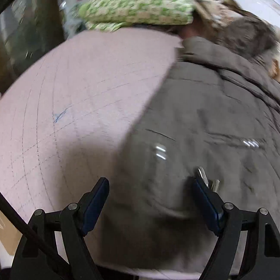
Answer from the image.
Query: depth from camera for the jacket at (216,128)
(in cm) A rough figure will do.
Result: 14 cm
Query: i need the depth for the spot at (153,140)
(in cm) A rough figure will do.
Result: 13 cm
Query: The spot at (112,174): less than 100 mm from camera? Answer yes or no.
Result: No
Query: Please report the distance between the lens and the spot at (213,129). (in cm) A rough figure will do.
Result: 14 cm
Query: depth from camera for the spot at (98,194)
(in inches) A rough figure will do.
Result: 3 in
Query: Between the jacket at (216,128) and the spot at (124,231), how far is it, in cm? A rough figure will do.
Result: 15 cm
